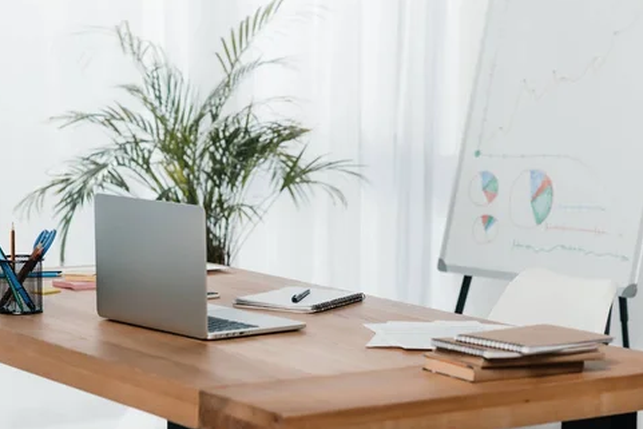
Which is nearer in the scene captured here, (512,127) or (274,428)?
(274,428)

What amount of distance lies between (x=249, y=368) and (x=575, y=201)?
297cm

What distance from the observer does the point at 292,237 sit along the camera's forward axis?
7.25 meters

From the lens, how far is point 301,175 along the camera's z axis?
6.49 meters

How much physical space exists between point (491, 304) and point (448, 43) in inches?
44.9

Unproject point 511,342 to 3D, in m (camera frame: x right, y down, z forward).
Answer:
(0.30, 0.20, 2.90)

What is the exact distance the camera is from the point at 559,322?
448 cm

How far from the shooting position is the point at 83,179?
6.46m

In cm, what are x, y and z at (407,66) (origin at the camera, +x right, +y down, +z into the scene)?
(35, -60, 746)

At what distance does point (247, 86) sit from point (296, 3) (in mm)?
411

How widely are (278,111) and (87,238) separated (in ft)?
3.07

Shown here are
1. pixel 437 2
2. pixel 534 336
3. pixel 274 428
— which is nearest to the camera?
pixel 274 428

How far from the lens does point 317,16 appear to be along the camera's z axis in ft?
23.7

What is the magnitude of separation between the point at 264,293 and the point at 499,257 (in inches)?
77.4

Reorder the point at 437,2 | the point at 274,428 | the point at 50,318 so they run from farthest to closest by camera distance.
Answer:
the point at 437,2 → the point at 50,318 → the point at 274,428

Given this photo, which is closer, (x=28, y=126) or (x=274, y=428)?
(x=274, y=428)

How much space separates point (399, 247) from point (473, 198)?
1.41m

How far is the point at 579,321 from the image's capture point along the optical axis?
14.6ft

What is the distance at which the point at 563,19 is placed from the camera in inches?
236

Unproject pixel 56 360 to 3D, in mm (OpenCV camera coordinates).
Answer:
(-467, 257, 3271)

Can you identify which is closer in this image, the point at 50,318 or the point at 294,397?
the point at 294,397

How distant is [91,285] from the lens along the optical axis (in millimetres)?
4410

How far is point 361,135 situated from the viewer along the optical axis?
7428 millimetres
